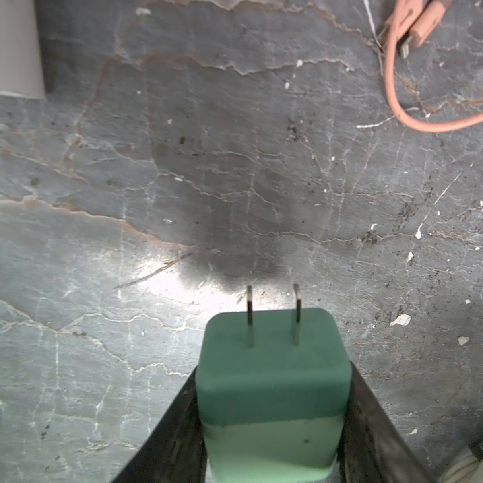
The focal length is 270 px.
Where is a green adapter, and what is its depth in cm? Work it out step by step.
Pixel: (274, 364)
Edges: (196, 386), (350, 382)
Size in pixels = √((350 − 196)² + (386 − 382)²) = 154 px
Physical size ≈ 4.0 cm
Distance = focal length × physical size / size in pixels = 270 × 4.0 / 154 = 7.0 cm
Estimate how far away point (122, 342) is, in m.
0.135
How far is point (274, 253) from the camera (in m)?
0.137
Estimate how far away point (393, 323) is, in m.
0.163
